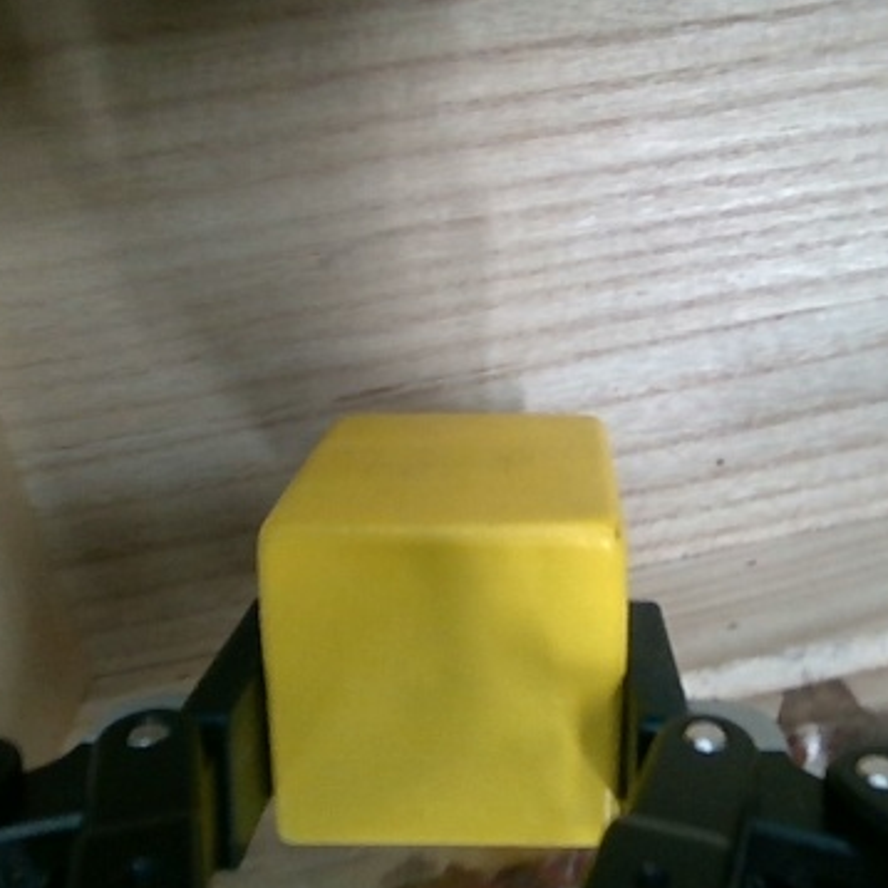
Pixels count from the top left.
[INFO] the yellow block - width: 5 centimeters
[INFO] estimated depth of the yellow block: 13 centimeters
